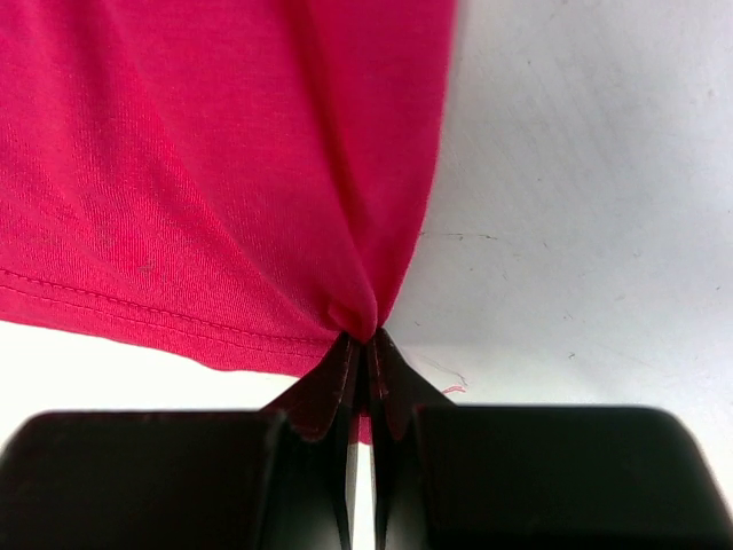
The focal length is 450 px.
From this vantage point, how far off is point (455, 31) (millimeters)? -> 81 millimeters
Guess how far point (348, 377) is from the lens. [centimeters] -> 9.9 centimeters
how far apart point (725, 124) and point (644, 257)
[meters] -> 0.037 meters
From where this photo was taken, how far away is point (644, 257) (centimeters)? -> 11.6 centimeters
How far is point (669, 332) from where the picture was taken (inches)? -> 5.4 inches
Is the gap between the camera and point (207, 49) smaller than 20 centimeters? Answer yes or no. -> Yes
